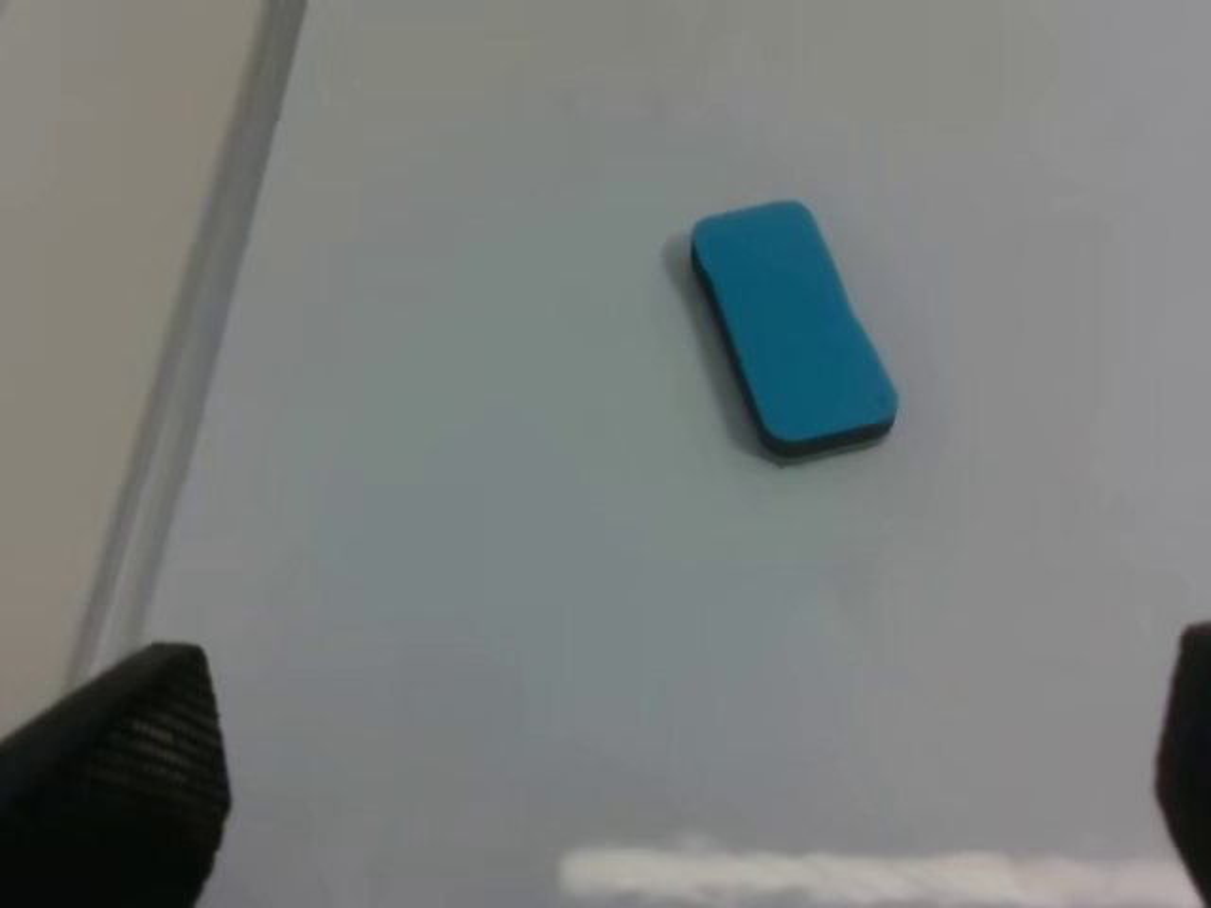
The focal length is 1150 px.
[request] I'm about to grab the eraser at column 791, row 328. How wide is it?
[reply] about 5.0 centimeters
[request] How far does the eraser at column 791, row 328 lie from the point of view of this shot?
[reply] about 42.5 centimeters
